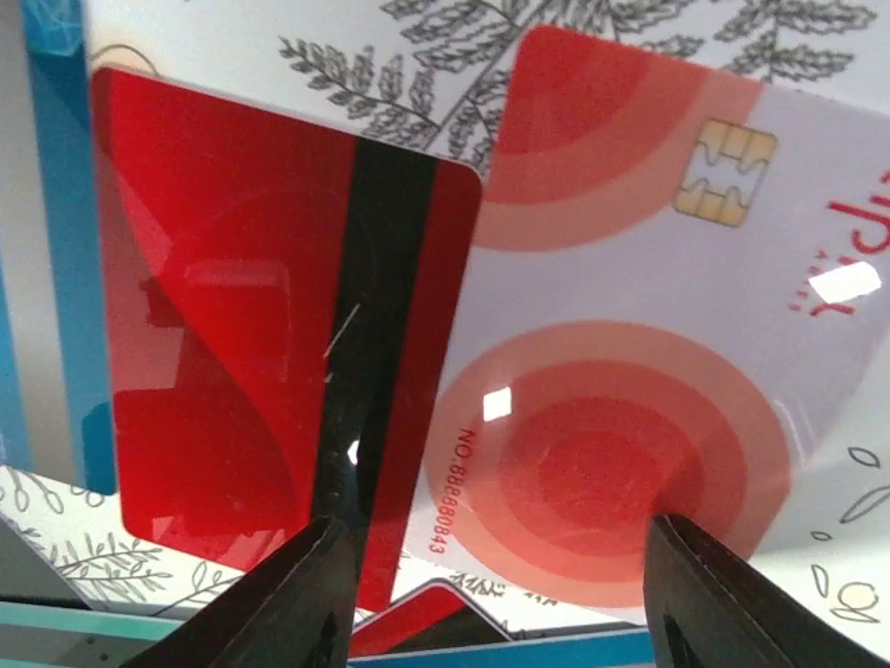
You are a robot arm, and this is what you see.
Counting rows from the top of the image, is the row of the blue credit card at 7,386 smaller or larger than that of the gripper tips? The row number is smaller for the blue credit card at 7,386.
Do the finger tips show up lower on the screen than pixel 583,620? No.
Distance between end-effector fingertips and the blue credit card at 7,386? It's 91mm.
